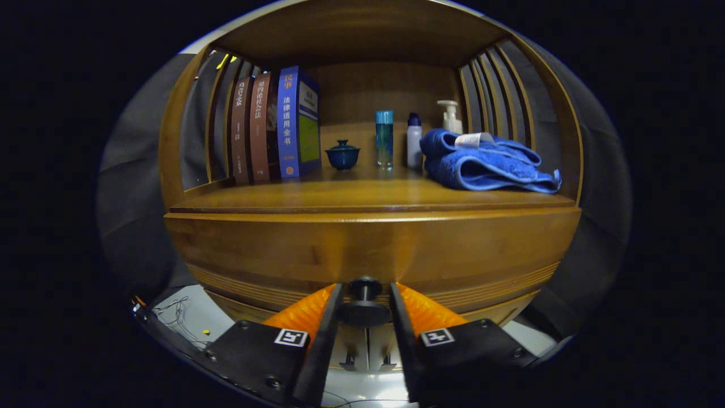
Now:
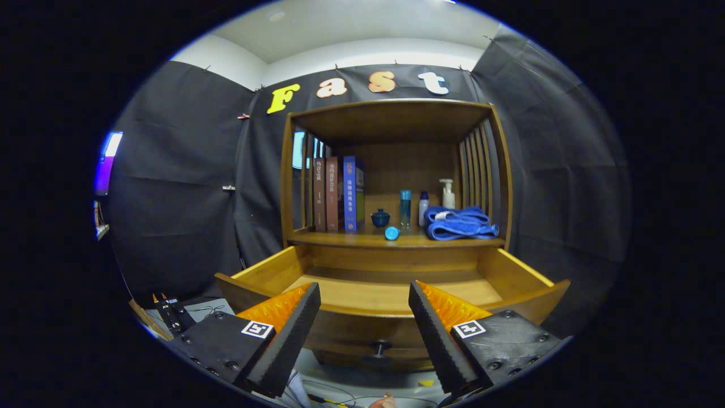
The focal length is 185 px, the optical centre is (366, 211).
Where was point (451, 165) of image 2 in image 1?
[449, 93]
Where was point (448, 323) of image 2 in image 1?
on the gripper
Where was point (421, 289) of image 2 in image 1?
on the gripper
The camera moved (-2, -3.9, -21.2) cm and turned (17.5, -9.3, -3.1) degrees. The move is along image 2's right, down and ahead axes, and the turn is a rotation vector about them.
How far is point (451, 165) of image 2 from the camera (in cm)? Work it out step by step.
Same point in image 1: (449, 93)
Lens distortion: too large to triangulate
Depth by eye ≈ 64.8 cm
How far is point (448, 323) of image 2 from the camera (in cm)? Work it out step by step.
Same point in image 1: it moves with the camera, so can't triangulate
Depth by eye ≈ 7.8 cm
